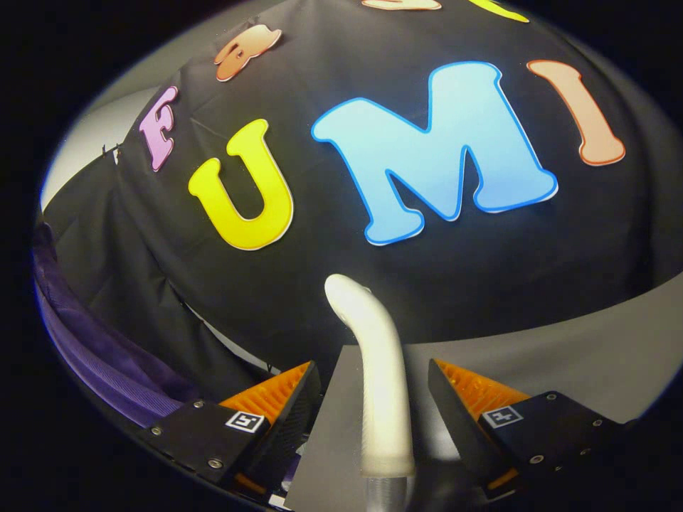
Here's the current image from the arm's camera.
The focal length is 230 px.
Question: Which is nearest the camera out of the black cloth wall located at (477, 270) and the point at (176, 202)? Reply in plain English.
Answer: The black cloth wall located at (477, 270) is nearer the lens.

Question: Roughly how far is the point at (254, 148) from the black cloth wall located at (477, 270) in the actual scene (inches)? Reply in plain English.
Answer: Close to 20.9 inches.

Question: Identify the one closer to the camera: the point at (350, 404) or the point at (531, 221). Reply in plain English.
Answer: Going with the point at (350, 404).

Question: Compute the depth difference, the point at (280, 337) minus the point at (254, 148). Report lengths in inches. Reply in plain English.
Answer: It's 6.1 inches farther away.

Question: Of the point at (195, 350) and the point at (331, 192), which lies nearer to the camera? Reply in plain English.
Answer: The point at (331, 192).

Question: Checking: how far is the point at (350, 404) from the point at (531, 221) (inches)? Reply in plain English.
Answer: About 16.0 inches apart.

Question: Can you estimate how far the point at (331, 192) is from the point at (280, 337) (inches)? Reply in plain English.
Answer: That's roughly 17.5 inches.

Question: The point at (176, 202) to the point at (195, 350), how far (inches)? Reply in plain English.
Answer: My estimate is 20.1 inches.

